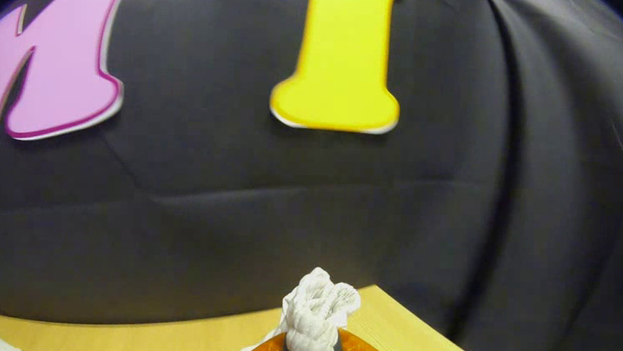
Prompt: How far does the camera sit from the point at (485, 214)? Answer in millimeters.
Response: 514 millimeters.

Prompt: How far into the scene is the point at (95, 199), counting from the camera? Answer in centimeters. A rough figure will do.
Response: 21 centimeters.

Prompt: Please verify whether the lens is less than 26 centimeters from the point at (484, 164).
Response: No.

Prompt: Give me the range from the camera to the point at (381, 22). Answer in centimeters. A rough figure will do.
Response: 28 centimeters.

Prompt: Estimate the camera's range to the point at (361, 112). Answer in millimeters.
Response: 306 millimeters.

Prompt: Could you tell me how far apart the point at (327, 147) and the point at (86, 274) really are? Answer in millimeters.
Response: 353 millimeters.

